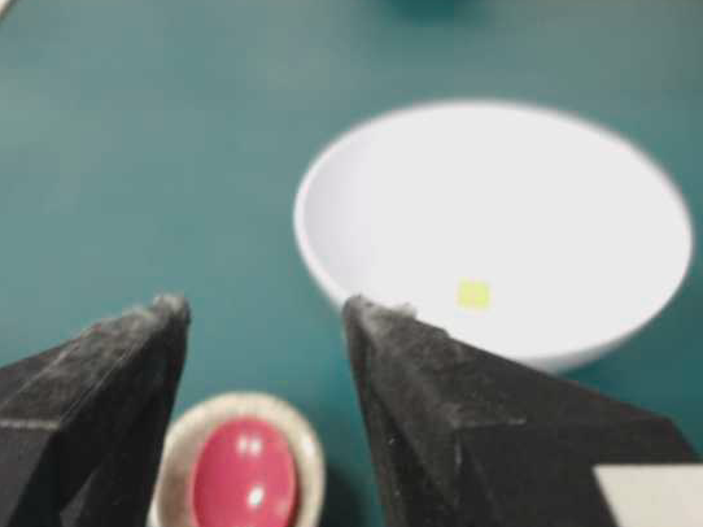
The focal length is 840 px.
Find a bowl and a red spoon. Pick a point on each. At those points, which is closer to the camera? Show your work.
Bowl: pixel (531, 234), depth ≈ 40.3 cm
Red spoon: pixel (243, 484), depth ≈ 30.7 cm
Compare the depths: 30.7 < 40.3
Closer: red spoon
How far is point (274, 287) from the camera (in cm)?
41.5
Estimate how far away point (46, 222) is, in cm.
46.0
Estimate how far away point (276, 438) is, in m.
0.313
